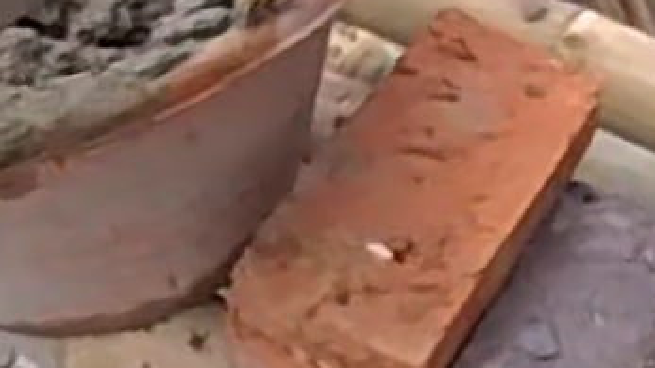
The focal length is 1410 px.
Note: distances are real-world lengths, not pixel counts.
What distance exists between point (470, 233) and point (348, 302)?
0.057 m

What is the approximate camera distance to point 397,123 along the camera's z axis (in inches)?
21.51

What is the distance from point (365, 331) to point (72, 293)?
0.420 ft

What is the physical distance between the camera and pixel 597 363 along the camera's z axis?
545 mm

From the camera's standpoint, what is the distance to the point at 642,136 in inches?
27.75

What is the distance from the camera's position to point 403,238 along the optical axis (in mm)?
519

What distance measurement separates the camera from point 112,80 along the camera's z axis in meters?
0.417

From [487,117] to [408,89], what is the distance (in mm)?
34

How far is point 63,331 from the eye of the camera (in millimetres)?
592

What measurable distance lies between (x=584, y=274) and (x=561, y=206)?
0.033 metres

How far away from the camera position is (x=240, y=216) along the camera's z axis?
561 mm

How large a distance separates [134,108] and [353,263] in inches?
4.87

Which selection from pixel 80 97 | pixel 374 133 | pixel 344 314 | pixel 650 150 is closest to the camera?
pixel 80 97

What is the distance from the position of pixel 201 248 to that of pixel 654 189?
24.9cm

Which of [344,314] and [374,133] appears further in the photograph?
[374,133]

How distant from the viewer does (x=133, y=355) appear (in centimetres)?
59.7

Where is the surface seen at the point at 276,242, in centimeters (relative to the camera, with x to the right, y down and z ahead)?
(-1.8, 2.1, 50.8)

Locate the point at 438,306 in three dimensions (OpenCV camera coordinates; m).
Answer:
(0.040, 0.044, 0.502)

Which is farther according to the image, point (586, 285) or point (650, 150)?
point (650, 150)

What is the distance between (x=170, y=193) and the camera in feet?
1.675

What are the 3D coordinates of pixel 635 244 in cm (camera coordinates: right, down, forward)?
(12.7, 2.5, 57.6)

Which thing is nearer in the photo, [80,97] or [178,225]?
[80,97]

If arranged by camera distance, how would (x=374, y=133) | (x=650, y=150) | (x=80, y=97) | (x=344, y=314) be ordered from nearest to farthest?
(x=80, y=97), (x=344, y=314), (x=374, y=133), (x=650, y=150)
